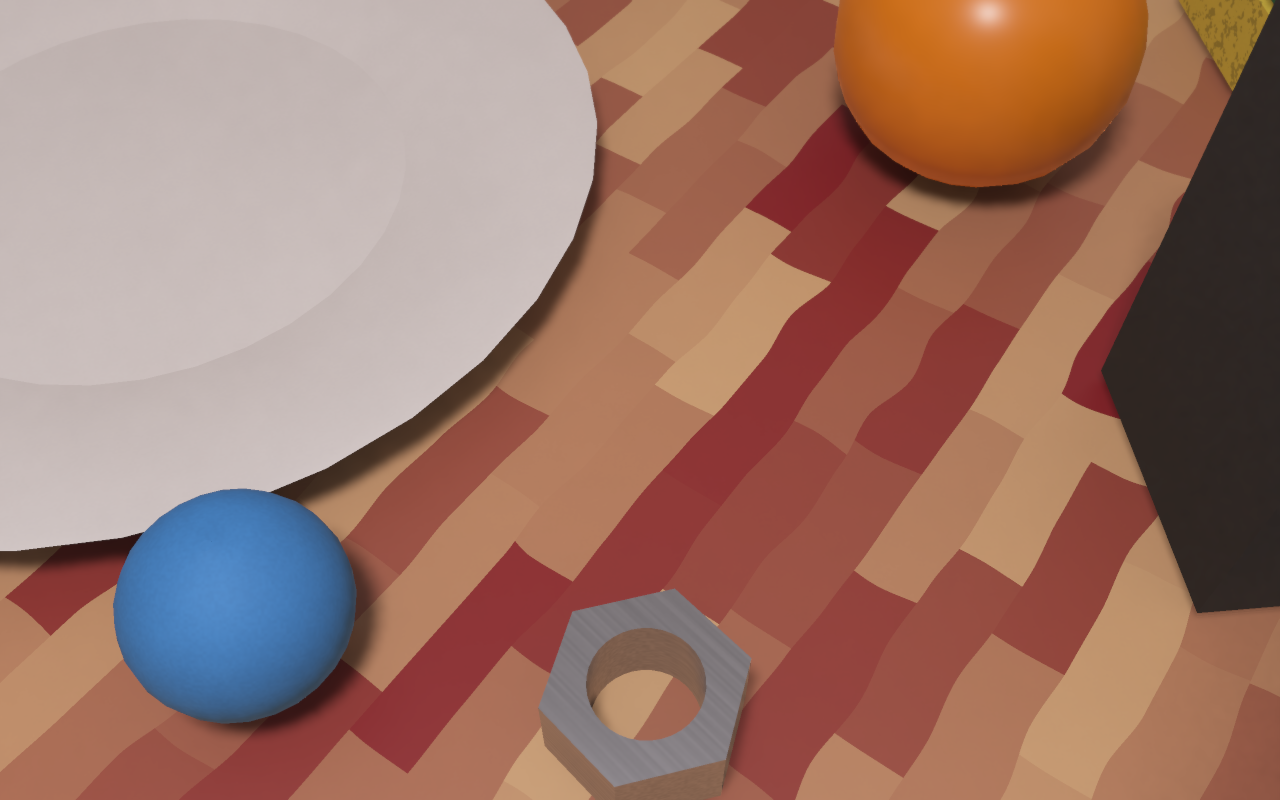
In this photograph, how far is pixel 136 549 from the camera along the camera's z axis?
8.09 inches

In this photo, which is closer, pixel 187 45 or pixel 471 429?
pixel 471 429

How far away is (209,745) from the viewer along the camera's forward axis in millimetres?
221

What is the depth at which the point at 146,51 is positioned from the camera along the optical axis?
13.06 inches

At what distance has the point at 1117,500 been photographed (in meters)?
0.251

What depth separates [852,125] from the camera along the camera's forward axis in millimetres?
319

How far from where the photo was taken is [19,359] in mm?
269

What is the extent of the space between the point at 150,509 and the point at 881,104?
175mm

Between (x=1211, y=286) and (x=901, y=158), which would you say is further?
(x=901, y=158)

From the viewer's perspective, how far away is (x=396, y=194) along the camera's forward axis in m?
0.299

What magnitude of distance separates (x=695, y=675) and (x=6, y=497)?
134mm

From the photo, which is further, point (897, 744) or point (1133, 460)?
point (1133, 460)

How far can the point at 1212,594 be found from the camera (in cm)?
22.8

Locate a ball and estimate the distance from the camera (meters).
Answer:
(234, 605), 0.196 meters

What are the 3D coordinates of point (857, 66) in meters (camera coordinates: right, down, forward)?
(0.049, -0.075, 0.279)

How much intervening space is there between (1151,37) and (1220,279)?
15.2 centimetres

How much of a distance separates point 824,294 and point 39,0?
0.746ft

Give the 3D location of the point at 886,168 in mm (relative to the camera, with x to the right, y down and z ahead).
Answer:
(61, -58, 309)
